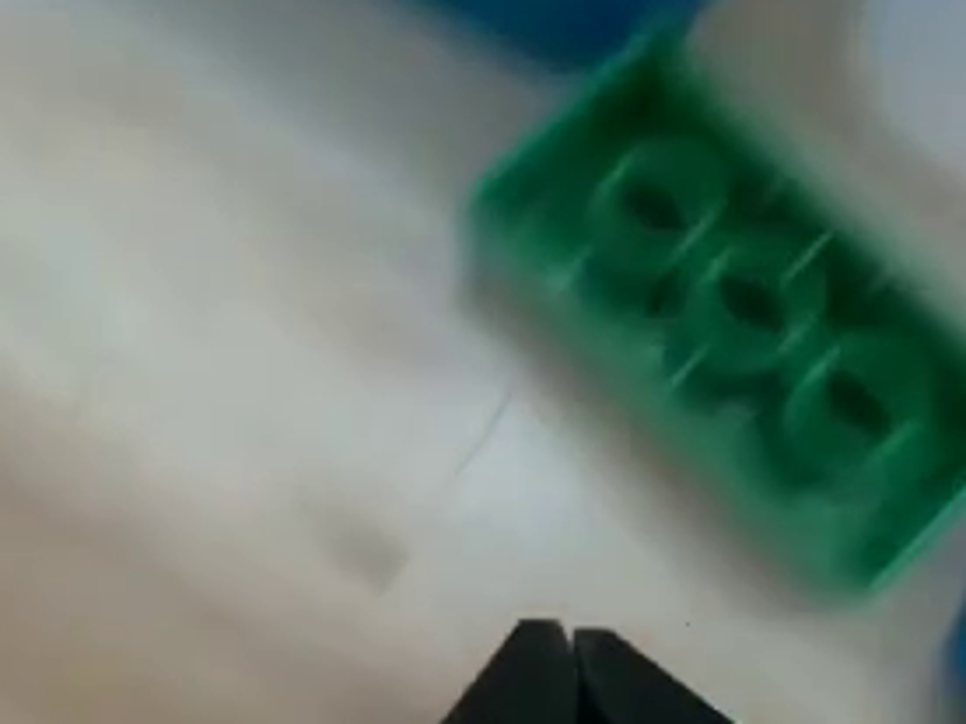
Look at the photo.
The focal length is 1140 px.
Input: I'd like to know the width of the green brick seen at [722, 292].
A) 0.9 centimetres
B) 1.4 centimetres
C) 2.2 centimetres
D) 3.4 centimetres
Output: D
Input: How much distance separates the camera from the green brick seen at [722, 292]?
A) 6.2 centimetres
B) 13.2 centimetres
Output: B
